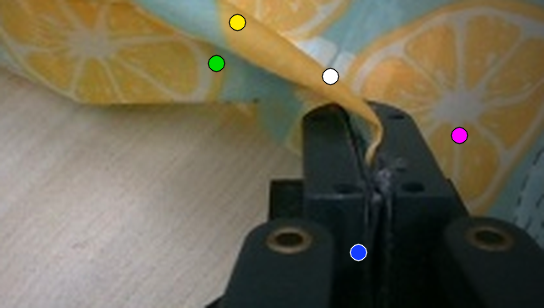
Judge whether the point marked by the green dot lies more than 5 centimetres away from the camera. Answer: yes
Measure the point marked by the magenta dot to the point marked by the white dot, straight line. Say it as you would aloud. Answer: five centimetres
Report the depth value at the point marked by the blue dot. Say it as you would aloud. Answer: eight centimetres
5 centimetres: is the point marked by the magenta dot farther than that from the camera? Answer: yes
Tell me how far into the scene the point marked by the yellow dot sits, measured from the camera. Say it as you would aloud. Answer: ten centimetres
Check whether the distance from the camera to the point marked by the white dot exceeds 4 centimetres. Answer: yes
